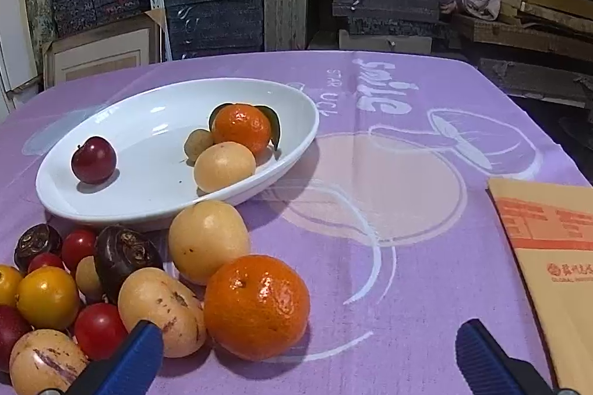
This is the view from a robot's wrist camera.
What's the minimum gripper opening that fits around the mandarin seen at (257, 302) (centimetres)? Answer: From the image, the width of the mandarin seen at (257, 302) is estimated at 4.6 centimetres.
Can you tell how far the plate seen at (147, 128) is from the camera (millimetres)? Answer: The plate seen at (147, 128) has a depth from the camera of 353 millimetres.
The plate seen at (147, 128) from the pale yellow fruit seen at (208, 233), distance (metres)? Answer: The Euclidean distance from the plate seen at (147, 128) to the pale yellow fruit seen at (208, 233) measures 0.243 metres.
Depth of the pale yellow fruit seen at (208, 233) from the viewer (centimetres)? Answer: From the lens, the pale yellow fruit seen at (208, 233) is about 17.6 centimetres away.
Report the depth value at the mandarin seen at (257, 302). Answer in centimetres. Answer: From where the picture was taken, the mandarin seen at (257, 302) is about 14.3 centimetres away.
